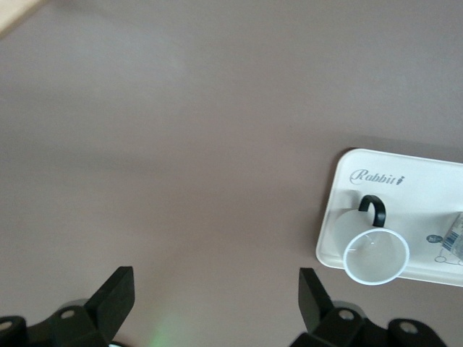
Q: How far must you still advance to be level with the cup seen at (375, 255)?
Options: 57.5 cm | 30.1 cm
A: 30.1 cm
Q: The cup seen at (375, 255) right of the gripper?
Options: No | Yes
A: Yes
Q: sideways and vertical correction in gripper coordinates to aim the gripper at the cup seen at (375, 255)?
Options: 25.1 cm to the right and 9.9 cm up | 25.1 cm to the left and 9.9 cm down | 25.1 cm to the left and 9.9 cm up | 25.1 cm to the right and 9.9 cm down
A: 25.1 cm to the right and 9.9 cm down
